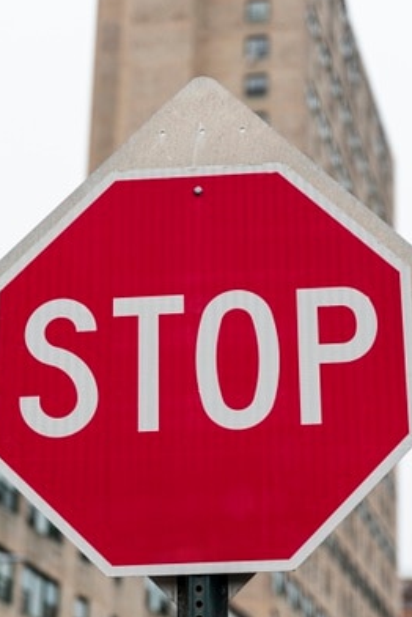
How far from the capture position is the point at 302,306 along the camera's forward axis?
325cm

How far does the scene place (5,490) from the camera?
48183 mm

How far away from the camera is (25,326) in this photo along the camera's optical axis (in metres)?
3.36

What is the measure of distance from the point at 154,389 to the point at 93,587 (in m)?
52.6

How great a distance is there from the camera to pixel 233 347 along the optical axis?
3220mm

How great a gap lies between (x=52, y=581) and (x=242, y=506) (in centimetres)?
4901

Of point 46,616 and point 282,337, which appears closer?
point 282,337

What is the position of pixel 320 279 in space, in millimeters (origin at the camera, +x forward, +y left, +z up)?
(3291, -233, 60)

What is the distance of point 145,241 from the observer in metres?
3.41

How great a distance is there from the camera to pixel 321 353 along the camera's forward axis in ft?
10.5

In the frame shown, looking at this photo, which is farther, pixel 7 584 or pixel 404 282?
pixel 7 584

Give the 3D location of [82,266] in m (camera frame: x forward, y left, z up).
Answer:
(3.40, 0.26, 0.09)

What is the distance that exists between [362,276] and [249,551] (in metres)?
0.61

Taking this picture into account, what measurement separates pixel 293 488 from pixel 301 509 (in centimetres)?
4

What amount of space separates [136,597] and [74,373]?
2198 inches

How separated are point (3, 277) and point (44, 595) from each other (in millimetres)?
48229

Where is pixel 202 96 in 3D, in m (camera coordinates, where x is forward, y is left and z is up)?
(3.51, 0.01, 0.46)

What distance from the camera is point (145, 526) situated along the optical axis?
10.5 feet

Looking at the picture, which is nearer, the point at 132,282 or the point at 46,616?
the point at 132,282

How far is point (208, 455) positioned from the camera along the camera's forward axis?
3.20 metres

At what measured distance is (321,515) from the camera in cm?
315
